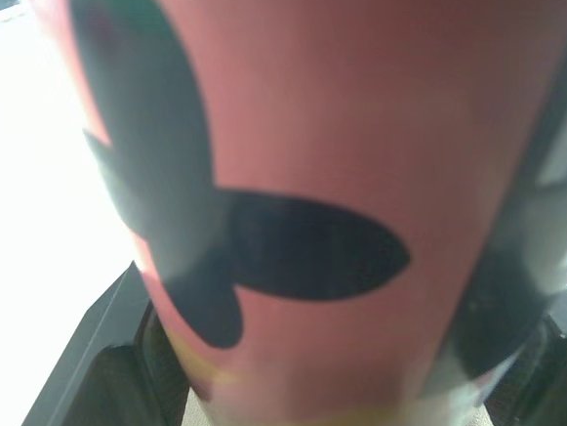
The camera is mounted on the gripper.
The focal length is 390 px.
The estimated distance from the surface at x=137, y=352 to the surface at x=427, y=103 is 57 mm.
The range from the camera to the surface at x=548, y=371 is 65 mm.
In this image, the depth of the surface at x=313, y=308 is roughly 68 mm.
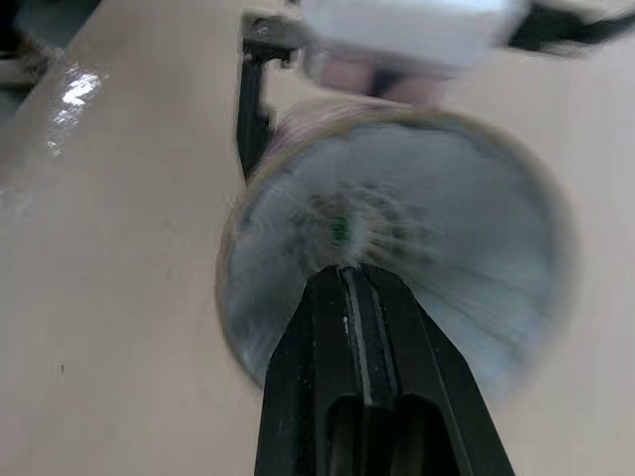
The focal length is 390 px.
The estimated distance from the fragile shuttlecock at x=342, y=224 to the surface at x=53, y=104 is 181 mm.
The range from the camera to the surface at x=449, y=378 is 62 mm.
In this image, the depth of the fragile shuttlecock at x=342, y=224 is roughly 115 mm.
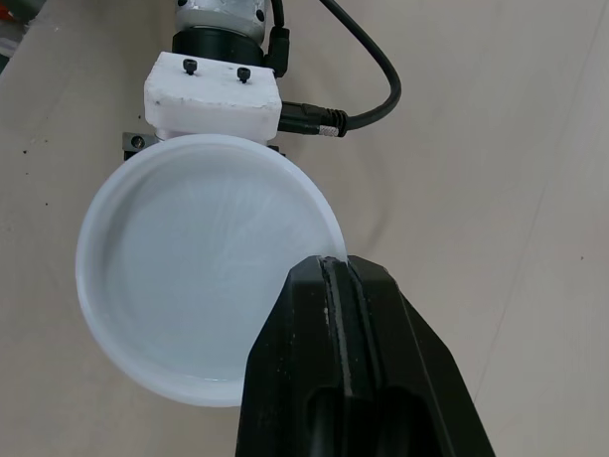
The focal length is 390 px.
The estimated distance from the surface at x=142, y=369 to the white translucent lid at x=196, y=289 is 23 mm.
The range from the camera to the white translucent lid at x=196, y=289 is 104 mm.
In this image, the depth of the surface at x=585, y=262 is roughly 352 mm.
